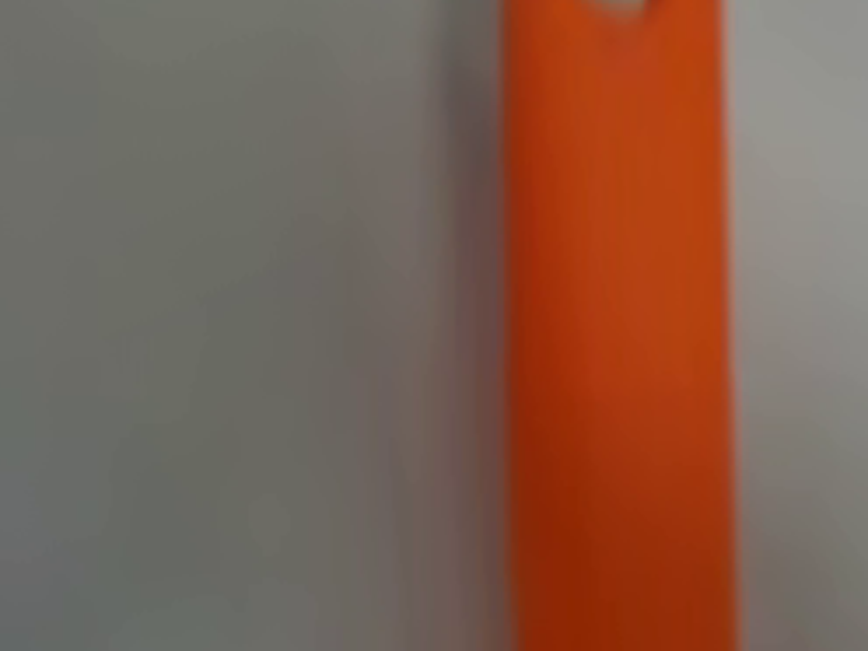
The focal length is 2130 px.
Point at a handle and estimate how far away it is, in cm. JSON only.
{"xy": [624, 533], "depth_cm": 13.3}
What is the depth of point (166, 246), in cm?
14.5
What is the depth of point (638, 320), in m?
0.135
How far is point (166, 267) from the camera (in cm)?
14.5
